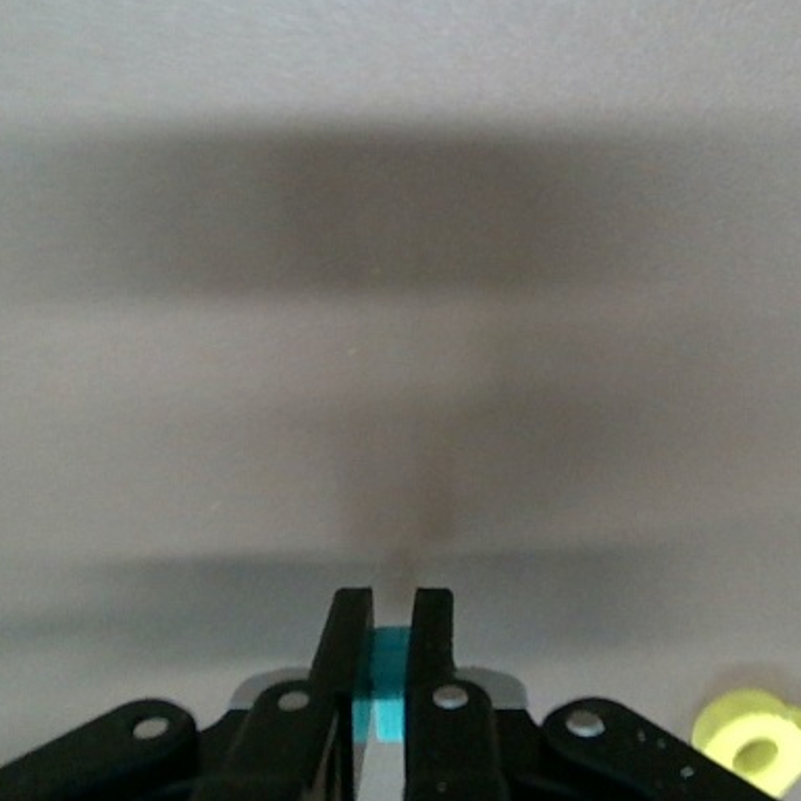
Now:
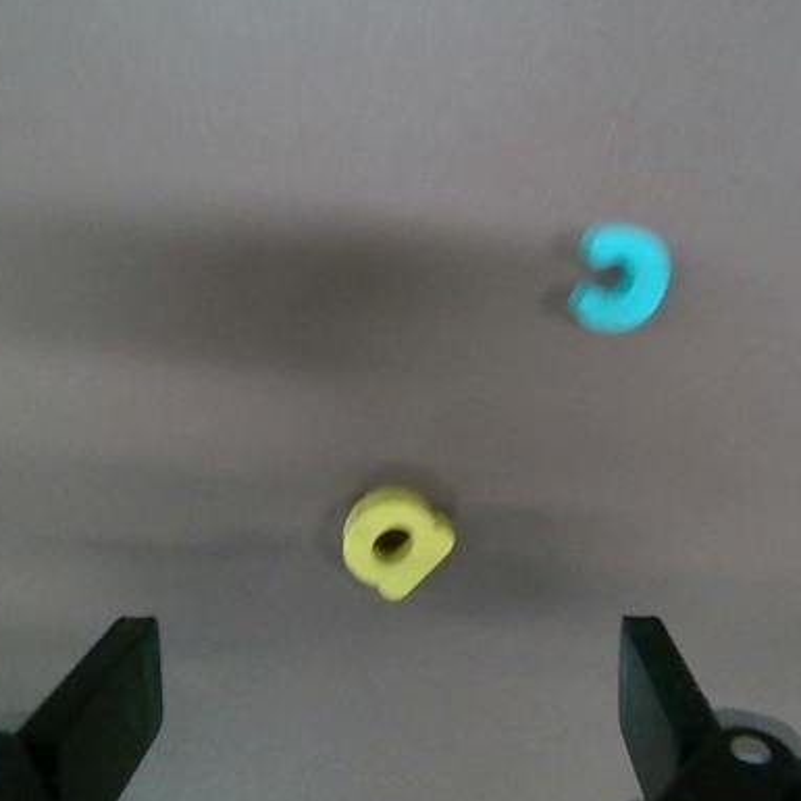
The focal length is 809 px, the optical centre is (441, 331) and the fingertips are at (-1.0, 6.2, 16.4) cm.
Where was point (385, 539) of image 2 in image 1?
[747, 750]
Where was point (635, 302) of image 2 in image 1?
out of view
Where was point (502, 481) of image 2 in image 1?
out of view
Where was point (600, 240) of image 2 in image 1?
out of view
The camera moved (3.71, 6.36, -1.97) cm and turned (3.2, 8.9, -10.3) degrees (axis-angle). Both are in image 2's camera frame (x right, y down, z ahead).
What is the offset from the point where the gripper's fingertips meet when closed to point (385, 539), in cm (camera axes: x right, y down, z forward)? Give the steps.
In image 1: (747, 750)
Lens distortion: small
Without the rotation = (747, 750) rotated by (-3.2, -8.9, 10.3) degrees = (537, 828)
Shift in y = 828 − 539 = 289 px
Pixels from centre = 828 − 331 = 497 px
Depth = (focal length × move down − pixels from centre × move ahead) / shift = (809 × 6.36 − 497 × (-1.97)) / 289 = (5145.24 − (-979.09)) / 289 = 6124.33 / 289 = 21.2 cm
Right of the camera = (x − centre x) × depth / focal length = (385 − 441) × 21.2 / 809 = -1.5 cm
Down from the camera = (y − centre y) × depth / focal length = (539 − 331) × 21.2 / 809 = 5.5 cm
Offset = (right, down, depth) − fingertips = (-1.5, 5.5, 21.2) − (-1.0, 6.2, 16.4) = (-0.5, -0.7, 4.8) cm
Between the fingers? no
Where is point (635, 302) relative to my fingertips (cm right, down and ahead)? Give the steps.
In image 1: out of view, so can't triangulate
Estimated depth ≈ 19.7 cm
Right of the camera = (x − centre x) × depth / focal length = (635 − 441) × 19.7 / 809 = 4.7 cm
Down from the camera = (y − centre y) × depth / focal length = (302 − 331) × 19.7 / 809 = -0.7 cm
Offset = (right, down, depth) − fingertips = (4.7, -0.7, 19.7) − (-1.0, 6.2, 16.4) = (5.7, -6.9, 3.3) cm
Between the fingers? no
